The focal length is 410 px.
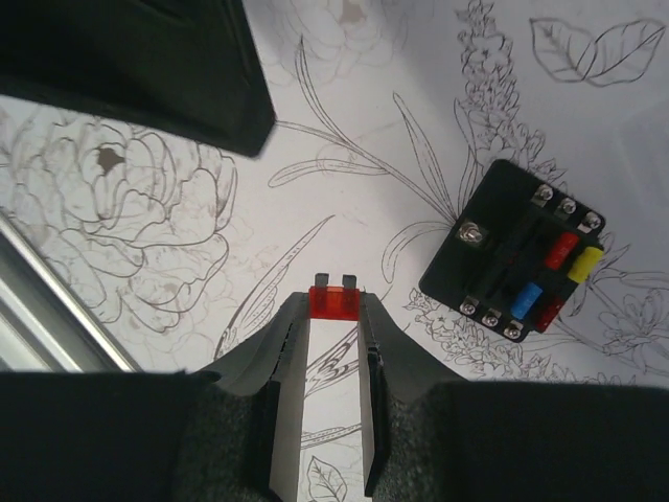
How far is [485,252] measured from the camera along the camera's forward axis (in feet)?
0.729

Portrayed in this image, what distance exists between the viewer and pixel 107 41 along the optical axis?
2.93 inches

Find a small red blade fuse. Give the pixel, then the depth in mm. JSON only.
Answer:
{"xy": [335, 302], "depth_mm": 144}

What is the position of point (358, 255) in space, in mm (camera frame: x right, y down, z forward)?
(12, 1, 237)

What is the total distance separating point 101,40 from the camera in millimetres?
74

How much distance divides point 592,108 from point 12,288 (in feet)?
1.150

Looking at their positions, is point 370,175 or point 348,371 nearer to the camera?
point 370,175

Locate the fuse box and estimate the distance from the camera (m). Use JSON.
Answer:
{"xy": [517, 256], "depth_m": 0.211}

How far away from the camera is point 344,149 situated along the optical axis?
0.733ft

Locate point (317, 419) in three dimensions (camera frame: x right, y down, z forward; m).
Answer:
(-0.013, 0.107, 0.263)

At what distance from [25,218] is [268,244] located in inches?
5.72

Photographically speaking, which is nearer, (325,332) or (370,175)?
(370,175)

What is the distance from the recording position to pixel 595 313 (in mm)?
239

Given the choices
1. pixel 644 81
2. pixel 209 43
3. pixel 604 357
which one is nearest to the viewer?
pixel 209 43

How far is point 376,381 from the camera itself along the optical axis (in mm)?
74

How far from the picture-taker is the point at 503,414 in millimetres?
32

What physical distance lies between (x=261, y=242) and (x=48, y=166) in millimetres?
129

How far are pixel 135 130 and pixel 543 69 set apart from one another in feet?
0.723

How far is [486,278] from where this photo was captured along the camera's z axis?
0.215m
